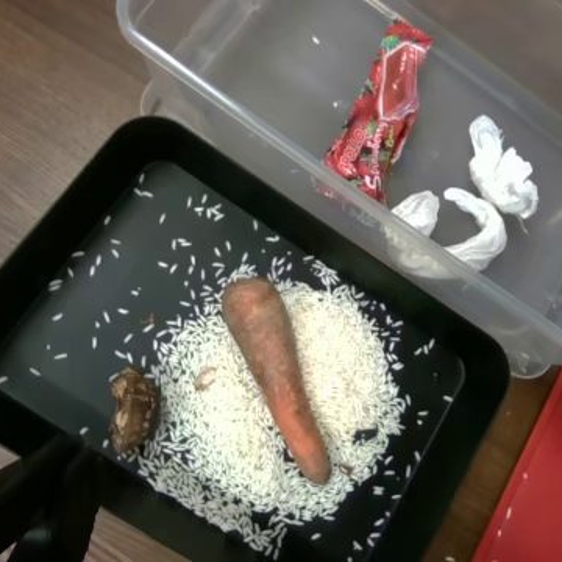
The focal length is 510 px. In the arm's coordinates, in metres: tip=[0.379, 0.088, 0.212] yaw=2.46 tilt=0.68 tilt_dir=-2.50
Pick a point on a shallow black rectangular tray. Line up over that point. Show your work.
Shallow black rectangular tray: pixel (44, 313)
Where the gripper would land: (268, 408)
Offset right in the picture ≈ -0.132 m
Offset up in the picture ≈ 0.052 m
Picture right, in the arm's axes = (cos(yaw), sin(yaw)) = (cos(2.46), sin(2.46)) = (-0.777, 0.630)
Picture up, in the arm's axes = (-sin(yaw), cos(yaw)) = (-0.630, -0.777)
Move = offset right × picture right + offset up × picture up = -0.132 × (-0.777, 0.630) + 0.052 × (-0.630, -0.777) = (0.070, -0.124) m
Target = tip + move = (0.379, 0.088) + (0.070, -0.124) = (0.449, -0.036) m
Length of the move = √(0.070² + (-0.124)²) = 0.142 m
Lined up before moving (within 0.02 m)? 0.142 ≥ 0.02, so no
